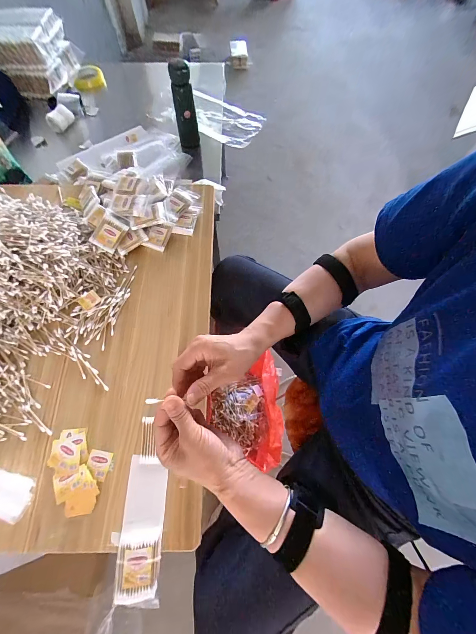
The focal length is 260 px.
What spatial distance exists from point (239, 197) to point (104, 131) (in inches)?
30.19

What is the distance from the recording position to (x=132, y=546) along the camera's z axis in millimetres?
407

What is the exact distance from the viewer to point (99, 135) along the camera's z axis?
4.383 feet

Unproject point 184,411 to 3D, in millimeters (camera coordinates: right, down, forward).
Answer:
(-61, 108, 291)

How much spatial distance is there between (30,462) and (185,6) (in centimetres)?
274.3

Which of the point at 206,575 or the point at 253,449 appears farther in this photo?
the point at 253,449

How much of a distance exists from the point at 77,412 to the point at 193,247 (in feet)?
1.510

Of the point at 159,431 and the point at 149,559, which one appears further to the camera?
the point at 149,559

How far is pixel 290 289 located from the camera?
0.391 meters

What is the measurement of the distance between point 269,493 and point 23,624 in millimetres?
1159

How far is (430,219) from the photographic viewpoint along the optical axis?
298 mm

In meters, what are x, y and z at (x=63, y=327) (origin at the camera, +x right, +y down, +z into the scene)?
(-0.379, 0.024, 0.556)

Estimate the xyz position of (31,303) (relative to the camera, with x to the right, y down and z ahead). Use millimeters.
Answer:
(-440, -28, 545)

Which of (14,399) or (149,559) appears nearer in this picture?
(149,559)

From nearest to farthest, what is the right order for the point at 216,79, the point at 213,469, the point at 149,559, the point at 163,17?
the point at 213,469
the point at 149,559
the point at 216,79
the point at 163,17

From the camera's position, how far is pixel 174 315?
2.084 ft

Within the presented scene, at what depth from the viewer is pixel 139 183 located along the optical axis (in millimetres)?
649

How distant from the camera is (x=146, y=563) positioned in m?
0.402

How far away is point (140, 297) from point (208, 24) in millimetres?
2523

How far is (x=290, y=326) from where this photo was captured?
0.374m

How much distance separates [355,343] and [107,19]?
106.52 inches

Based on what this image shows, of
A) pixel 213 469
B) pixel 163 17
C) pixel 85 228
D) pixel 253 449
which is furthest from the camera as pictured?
pixel 163 17

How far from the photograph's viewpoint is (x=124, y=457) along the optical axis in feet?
1.534
